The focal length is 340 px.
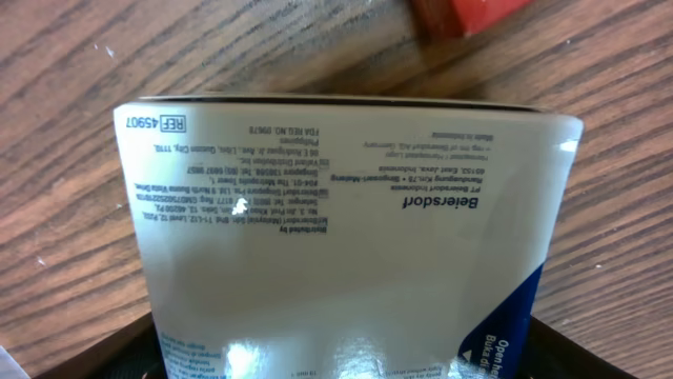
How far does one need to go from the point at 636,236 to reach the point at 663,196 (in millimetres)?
13

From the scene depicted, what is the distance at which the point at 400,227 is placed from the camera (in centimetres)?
6.1

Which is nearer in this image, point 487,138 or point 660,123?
point 487,138

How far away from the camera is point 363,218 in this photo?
61 mm

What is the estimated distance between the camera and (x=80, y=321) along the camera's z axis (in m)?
0.119

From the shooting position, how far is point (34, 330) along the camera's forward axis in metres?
0.121

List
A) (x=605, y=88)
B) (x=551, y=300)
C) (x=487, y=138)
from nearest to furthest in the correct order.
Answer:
(x=487, y=138) → (x=605, y=88) → (x=551, y=300)

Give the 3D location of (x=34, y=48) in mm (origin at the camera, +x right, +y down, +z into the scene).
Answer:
(-80, -37, 90)

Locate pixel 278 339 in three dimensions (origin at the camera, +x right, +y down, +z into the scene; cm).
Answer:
(-1.1, 3.1, 6.9)

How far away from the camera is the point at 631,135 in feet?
0.299

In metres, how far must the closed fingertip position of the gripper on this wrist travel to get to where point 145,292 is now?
0.066

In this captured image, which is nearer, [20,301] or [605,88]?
[605,88]

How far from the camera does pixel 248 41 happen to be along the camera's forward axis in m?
0.087

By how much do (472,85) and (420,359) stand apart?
6.7 cm

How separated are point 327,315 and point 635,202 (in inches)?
3.77

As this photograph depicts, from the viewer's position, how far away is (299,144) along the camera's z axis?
2.22 inches

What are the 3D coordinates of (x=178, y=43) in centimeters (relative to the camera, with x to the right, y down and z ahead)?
(-4.0, -3.8, 8.8)

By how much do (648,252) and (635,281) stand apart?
11 mm

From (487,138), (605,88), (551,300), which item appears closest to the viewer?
(487,138)

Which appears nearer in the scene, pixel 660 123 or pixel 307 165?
pixel 307 165

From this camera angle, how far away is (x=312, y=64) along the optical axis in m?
0.089

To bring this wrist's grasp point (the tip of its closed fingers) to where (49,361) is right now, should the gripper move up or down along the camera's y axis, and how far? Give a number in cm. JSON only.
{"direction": "down", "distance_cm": 3.0}

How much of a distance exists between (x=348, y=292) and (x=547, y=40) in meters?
0.078

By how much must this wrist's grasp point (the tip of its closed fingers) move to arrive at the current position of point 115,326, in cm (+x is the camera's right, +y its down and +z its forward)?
(-7.7, 1.4, 2.5)

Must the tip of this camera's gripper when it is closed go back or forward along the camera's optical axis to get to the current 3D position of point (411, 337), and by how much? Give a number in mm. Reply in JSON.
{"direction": "back", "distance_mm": 26}

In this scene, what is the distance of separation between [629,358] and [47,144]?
19.8 cm

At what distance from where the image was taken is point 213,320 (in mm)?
66
